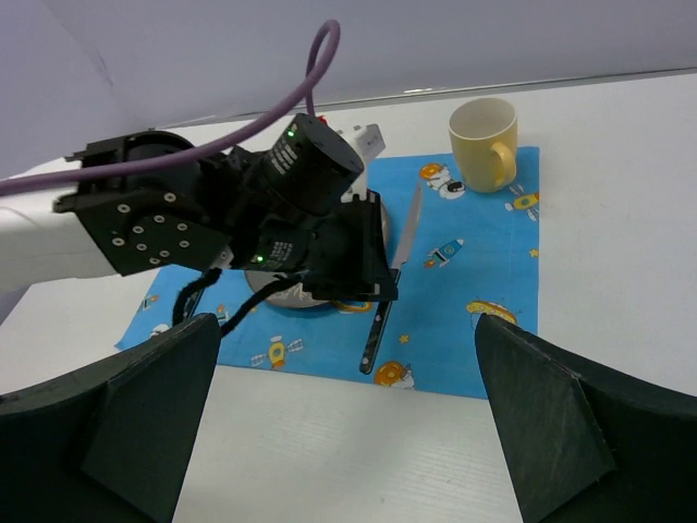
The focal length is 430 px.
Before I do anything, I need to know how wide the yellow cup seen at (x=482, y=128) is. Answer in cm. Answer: about 7.3cm
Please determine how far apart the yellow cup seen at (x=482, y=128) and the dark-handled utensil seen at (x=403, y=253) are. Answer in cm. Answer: about 20.1cm
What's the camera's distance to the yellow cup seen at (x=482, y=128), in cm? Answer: about 53.6cm
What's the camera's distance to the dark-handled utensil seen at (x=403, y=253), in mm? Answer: about 476mm
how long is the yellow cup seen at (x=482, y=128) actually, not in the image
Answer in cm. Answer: about 11.5cm
